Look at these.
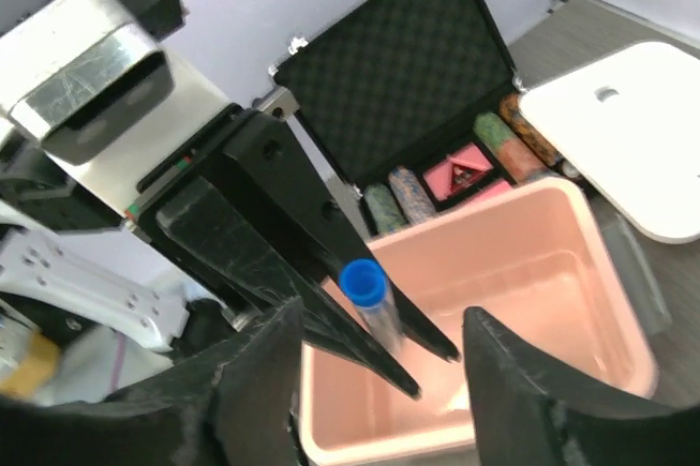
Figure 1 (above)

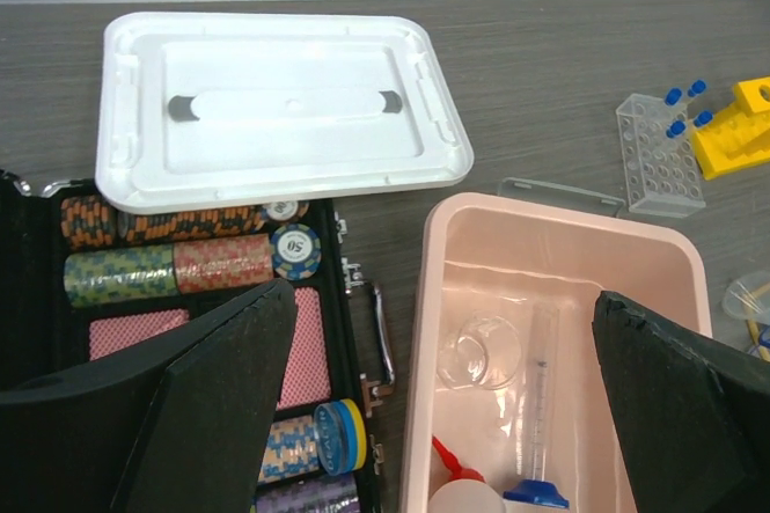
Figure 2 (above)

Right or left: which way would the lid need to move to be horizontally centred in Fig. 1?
left

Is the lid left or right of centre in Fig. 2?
left

